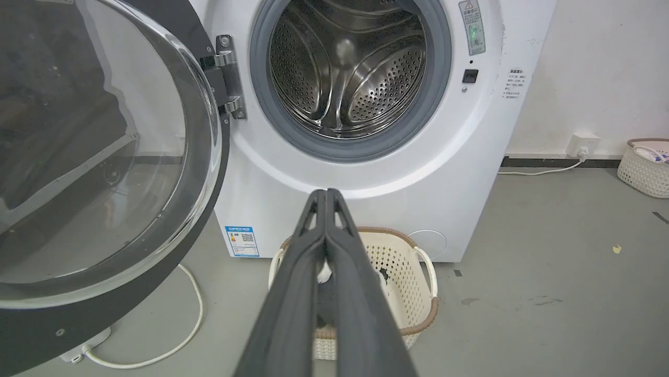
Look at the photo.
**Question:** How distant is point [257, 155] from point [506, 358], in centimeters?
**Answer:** 64.6cm

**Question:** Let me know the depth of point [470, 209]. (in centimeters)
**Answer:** 55.1cm

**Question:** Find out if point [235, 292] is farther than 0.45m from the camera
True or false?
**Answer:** True

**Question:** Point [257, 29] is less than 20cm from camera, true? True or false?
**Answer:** False

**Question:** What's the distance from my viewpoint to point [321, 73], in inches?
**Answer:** 30.3in

